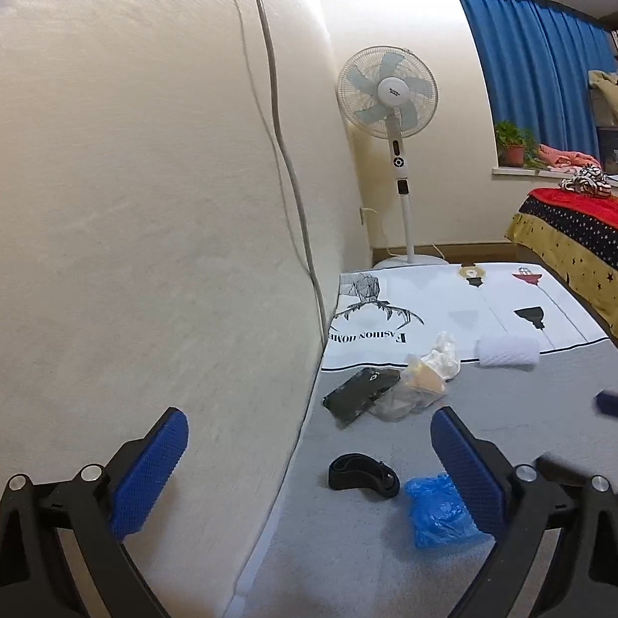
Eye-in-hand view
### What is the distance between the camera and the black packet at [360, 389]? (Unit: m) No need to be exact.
0.36 meters.

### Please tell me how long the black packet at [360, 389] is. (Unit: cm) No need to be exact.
9 centimeters.

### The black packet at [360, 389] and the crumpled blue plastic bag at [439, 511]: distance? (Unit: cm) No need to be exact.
18 centimeters.

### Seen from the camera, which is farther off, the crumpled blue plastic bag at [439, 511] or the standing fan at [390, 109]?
The standing fan.

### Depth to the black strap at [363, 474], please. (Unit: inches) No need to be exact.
10 inches.

